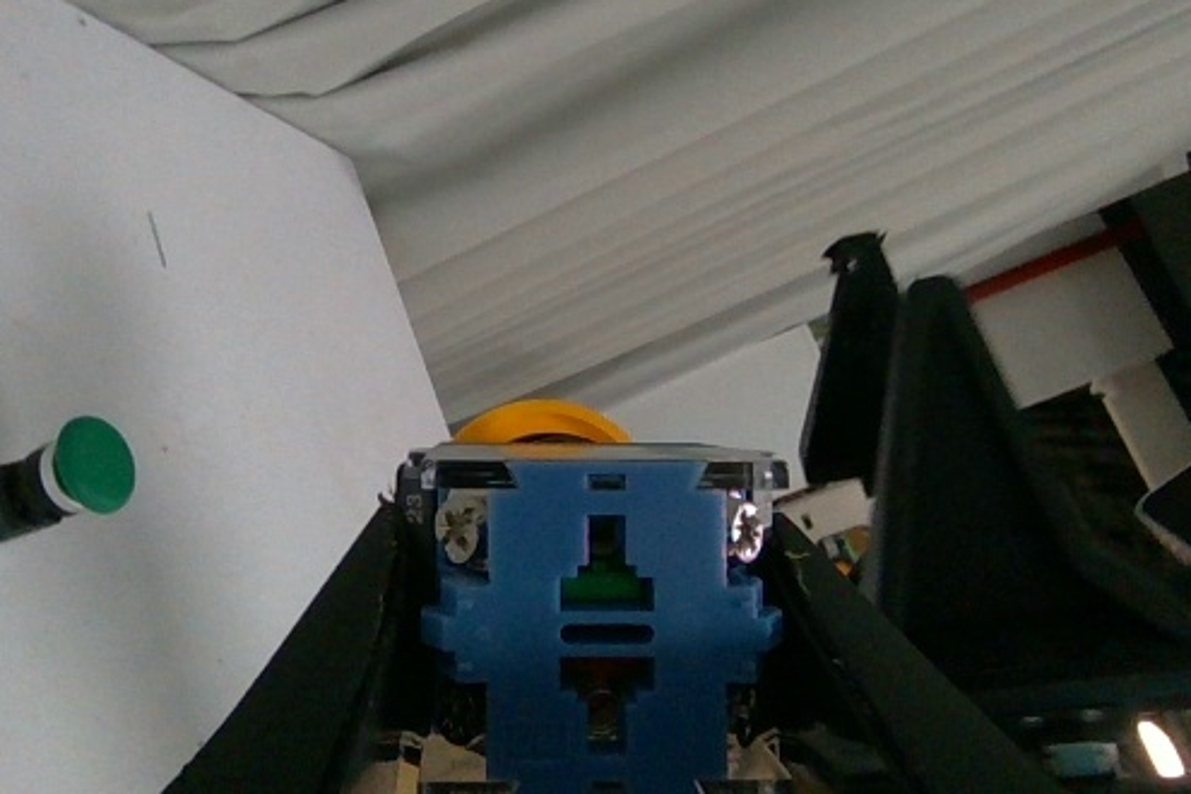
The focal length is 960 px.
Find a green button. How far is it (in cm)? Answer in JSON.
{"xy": [95, 467], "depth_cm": 35.7}
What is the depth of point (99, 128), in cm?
58.1
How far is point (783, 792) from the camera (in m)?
0.083
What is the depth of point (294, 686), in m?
0.071
